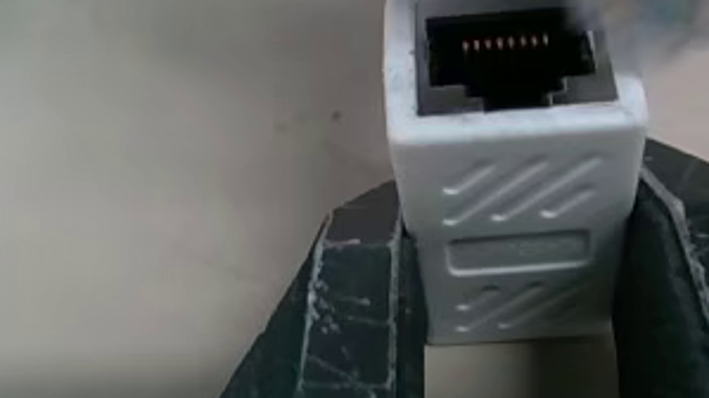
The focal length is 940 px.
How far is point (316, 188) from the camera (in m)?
0.106
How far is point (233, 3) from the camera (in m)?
0.125
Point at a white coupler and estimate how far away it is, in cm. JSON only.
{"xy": [513, 157], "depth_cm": 7.6}
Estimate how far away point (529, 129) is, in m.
0.074
